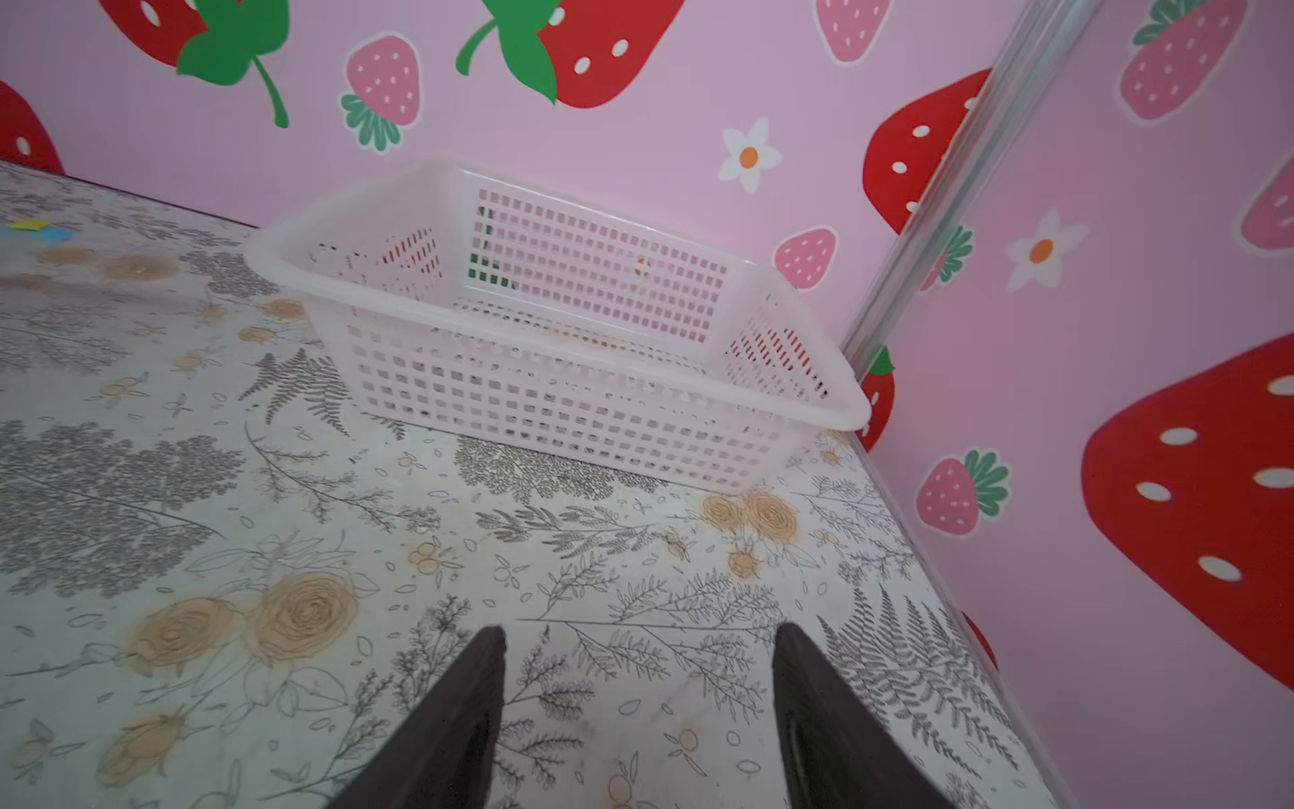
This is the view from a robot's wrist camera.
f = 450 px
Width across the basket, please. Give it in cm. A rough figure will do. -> 33
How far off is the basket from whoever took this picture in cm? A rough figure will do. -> 46
